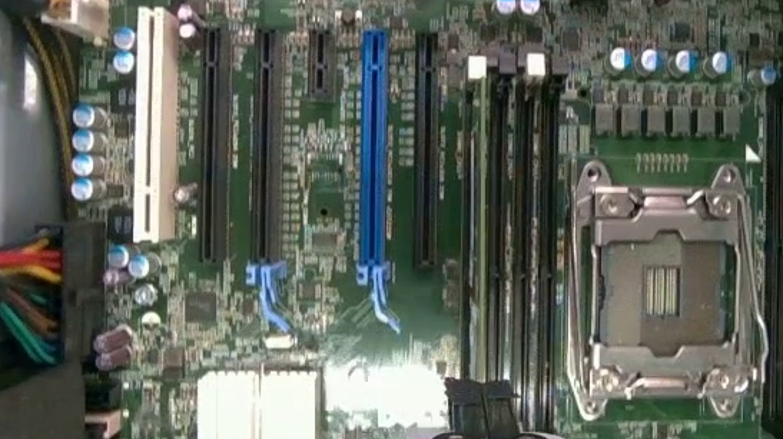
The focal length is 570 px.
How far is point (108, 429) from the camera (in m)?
0.21
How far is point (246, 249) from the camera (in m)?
0.22
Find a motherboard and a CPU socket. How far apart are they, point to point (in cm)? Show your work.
Motherboard: at (327, 209), depth ≈ 22.2 cm
CPU socket: at (664, 289), depth ≈ 22.7 cm
Offset across the image ≈ 13.9 cm
Depth offset = 22.7 - 22.2 = 0.5 cm
Distance = √(offset across the image² + depth offset²) = √(13.9² + 0.5²) = 13.9 cm
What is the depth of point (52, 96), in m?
0.21
